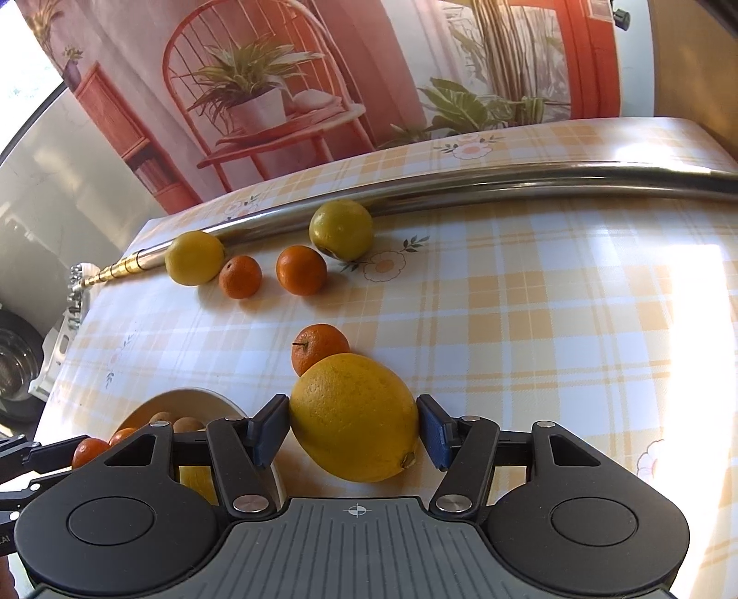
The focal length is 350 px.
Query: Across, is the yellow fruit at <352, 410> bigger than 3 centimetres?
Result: yep
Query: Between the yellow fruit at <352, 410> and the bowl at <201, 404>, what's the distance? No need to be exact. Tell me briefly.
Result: I'd say 13 centimetres.
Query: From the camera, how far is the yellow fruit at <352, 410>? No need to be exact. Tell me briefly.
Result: The camera is 12 centimetres from the yellow fruit at <352, 410>.
